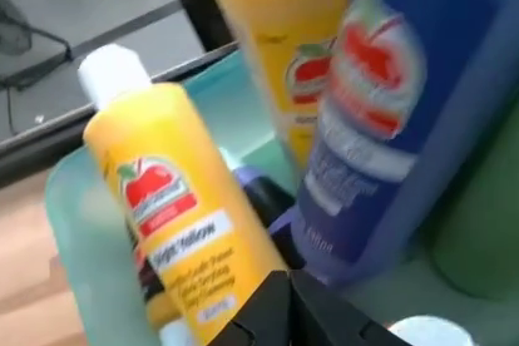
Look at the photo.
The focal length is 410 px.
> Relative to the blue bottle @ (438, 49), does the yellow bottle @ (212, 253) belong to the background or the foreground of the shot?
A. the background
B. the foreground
A
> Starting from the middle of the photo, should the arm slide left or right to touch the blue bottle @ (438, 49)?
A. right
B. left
A
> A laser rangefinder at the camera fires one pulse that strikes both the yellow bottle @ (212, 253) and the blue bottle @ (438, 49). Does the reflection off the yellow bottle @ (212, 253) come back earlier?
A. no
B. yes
A
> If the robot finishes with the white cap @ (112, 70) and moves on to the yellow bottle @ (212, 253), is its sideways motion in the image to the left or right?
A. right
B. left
A
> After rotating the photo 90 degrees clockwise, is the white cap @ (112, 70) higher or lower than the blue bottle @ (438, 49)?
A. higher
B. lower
A
